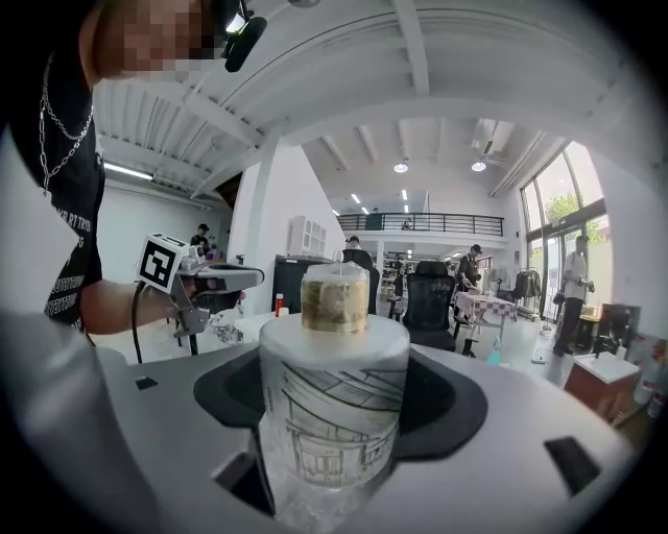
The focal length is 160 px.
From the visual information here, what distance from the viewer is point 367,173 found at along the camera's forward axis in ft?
22.696

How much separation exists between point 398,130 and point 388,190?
260.2 centimetres

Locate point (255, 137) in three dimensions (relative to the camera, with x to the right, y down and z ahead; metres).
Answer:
(-1.024, -1.639, 1.549)

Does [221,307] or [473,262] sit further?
[473,262]

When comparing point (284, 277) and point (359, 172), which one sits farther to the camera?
point (359, 172)

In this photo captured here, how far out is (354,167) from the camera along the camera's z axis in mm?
7157

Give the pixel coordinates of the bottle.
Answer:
[334, 402]

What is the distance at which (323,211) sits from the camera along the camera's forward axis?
4.001 m

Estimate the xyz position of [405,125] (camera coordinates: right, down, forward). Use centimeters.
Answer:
(240.6, -482.7, 410.0)

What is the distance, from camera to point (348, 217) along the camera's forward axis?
753.3 cm

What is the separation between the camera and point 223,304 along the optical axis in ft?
0.836

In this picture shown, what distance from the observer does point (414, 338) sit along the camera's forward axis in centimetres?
119.8

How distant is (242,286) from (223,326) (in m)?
1.492

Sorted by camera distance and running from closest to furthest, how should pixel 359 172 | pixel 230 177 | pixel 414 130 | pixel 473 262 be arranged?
1. pixel 230 177
2. pixel 473 262
3. pixel 414 130
4. pixel 359 172

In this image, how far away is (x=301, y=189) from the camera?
10.339ft

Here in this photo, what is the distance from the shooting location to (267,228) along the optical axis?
148.6 centimetres

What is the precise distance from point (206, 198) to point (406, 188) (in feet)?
24.732

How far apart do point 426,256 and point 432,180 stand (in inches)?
139.59
